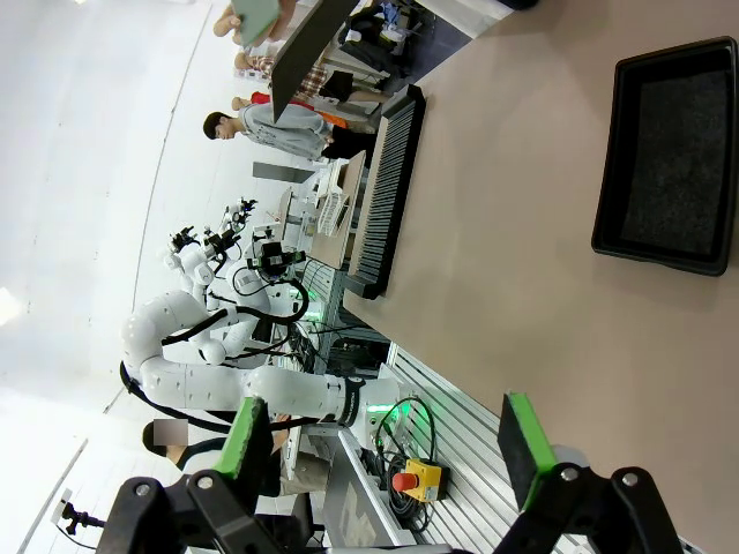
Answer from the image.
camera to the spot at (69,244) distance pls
400.4 cm.
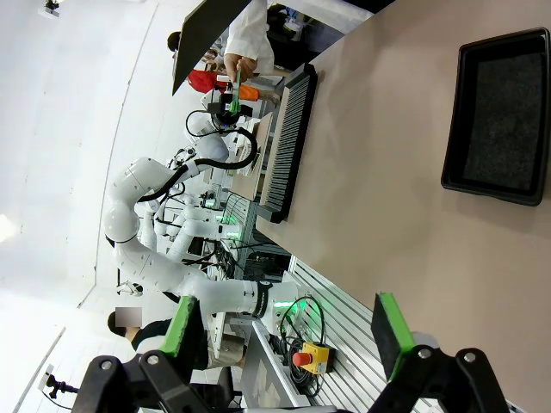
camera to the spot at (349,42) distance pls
68.3 cm.
